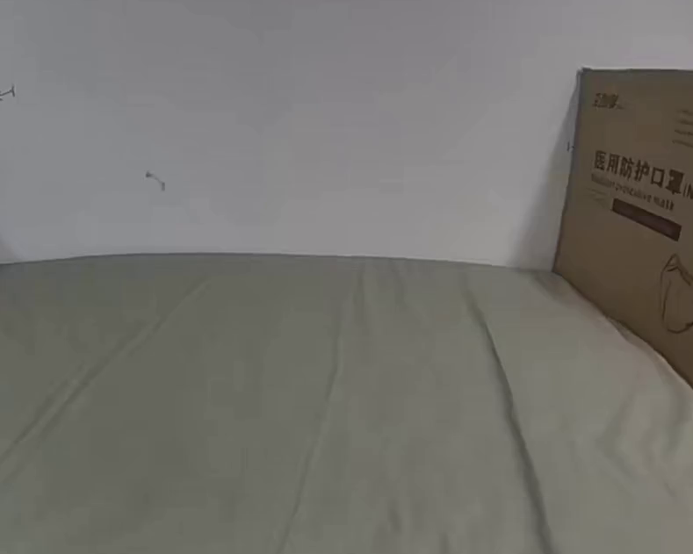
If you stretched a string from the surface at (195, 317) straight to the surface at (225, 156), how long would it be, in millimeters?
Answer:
I get 430 mm.
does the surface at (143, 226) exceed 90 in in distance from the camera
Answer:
No.
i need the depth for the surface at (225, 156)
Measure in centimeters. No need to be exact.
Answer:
I'd say 101 cm.
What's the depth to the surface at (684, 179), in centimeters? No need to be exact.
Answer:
It's roughly 75 cm from the lens.
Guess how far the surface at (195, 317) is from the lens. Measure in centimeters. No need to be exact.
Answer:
Roughly 71 cm.
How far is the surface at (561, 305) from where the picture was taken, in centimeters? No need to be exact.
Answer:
93 cm or so.
